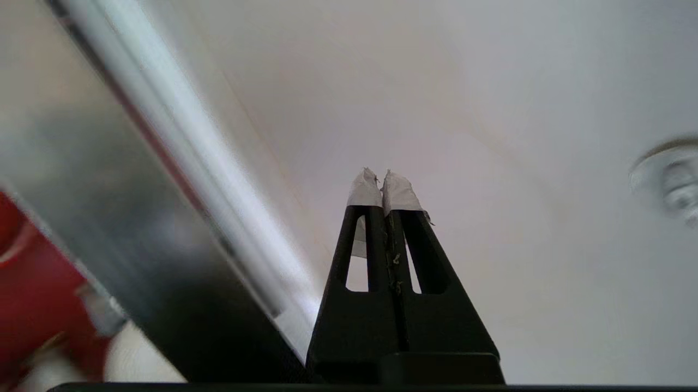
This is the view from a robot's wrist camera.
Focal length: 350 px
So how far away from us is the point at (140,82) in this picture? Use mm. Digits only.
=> 547
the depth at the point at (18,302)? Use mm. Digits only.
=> 585
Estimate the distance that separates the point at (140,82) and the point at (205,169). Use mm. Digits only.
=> 163
